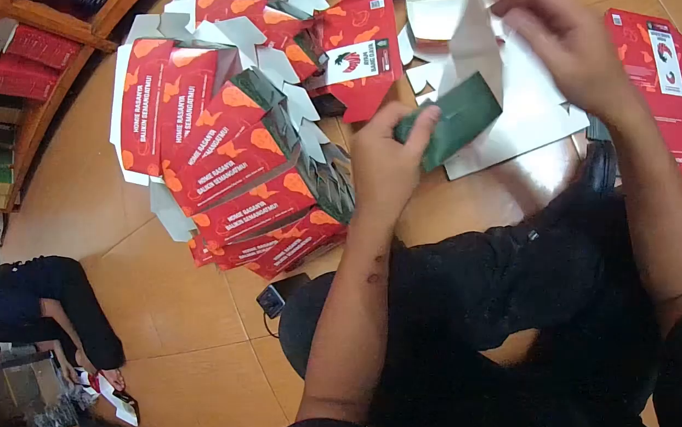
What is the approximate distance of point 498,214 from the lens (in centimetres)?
54.3

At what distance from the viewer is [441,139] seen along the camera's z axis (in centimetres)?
33.1

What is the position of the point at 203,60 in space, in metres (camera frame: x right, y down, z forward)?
(-0.165, -0.173, 0.339)

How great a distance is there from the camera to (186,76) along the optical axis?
339 mm

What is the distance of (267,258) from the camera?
498mm

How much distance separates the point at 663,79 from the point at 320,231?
70.5 centimetres

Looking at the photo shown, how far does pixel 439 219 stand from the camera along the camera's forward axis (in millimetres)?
574

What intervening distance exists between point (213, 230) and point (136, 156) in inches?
5.70

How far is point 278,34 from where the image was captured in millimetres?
427

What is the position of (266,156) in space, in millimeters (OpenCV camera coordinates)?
(-89, -66, 388)

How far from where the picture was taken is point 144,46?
12.59 inches

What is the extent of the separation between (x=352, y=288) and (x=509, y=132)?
0.39 metres

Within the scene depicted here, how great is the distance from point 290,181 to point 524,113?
0.40 m

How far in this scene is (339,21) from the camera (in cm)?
53.8

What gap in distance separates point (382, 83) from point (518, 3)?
32.2 centimetres

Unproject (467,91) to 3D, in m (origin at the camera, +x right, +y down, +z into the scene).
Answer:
(0.125, -0.124, 0.306)

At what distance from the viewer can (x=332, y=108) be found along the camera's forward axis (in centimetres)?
59.3
